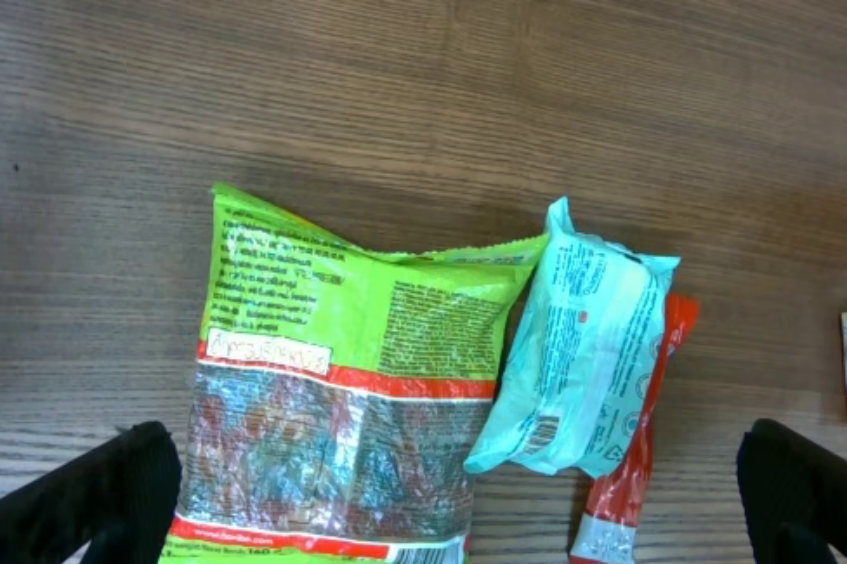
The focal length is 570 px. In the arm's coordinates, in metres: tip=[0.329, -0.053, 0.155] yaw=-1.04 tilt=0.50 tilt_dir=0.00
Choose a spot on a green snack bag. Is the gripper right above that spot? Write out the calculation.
Green snack bag: at (349, 347)
Going straight down, the gripper lands at: (368, 323)
Gap right in the picture ≈ -0.007 m
Gap up in the picture ≈ -0.010 m
Picture right, in the arm's axes = (cos(yaw), sin(yaw)) = (cos(-1.04), sin(-1.04)) = (0.506, -0.862)
Picture up, in the arm's axes = (-sin(yaw), cos(yaw)) = (0.862, 0.506)
Move = gap right · picture right + gap up · picture up = -0.007 · (0.506, -0.862) + (-0.010) · (0.862, 0.506) = (-0.012, 0.001) m
Target = tip + move = (0.329, -0.053) + (-0.012, 0.001) = (0.317, -0.052) m
Distance to move = √((-0.012)² + 0.001²) = 0.012 m
Lined up (within 0.02 m)? 0.012 < 0.02, so yes
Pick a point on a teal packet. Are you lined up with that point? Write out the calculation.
Teal packet: at (561, 424)
Going straight down, the gripper lands at: (368, 323)
Gap right in the picture ≈ 0.084 m
Gap up in the picture ≈ -0.047 m
Picture right, in the arm's axes = (cos(yaw), sin(yaw)) = (cos(-1.04), sin(-1.04)) = (0.506, -0.862)
Picture up, in the arm's axes = (-sin(yaw), cos(yaw)) = (0.862, 0.506)
Move = gap right · picture right + gap up · picture up = 0.084 · (0.506, -0.862) + (-0.047) · (0.862, 0.506) = (0.002, -0.096) m
Target = tip + move = (0.329, -0.053) + (0.002, -0.096) = (0.331, -0.149) m
Distance to move = √(0.002² + (-0.096)²) = 0.096 m
Lined up (within 0.02 m)? 0.096 ≥ 0.02, so no
